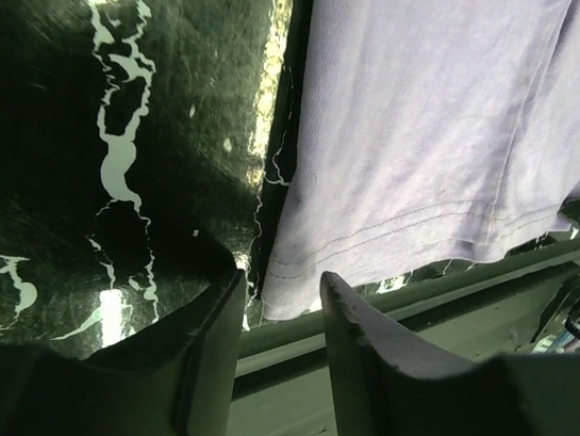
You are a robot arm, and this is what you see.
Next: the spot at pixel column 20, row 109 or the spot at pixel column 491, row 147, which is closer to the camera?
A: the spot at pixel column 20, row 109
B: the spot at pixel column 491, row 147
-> A
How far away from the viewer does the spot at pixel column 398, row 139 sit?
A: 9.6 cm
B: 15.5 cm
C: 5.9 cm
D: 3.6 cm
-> B
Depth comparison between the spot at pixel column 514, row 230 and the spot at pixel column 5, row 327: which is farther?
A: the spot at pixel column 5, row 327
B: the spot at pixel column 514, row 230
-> B
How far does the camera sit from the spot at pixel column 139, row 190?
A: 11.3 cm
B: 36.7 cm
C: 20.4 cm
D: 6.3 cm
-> A
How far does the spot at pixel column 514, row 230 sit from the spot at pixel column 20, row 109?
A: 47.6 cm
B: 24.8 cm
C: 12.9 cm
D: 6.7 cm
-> B
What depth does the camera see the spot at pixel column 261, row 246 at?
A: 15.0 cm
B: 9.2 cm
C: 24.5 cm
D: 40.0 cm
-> A
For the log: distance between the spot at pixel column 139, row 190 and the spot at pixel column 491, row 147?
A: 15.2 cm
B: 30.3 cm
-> A
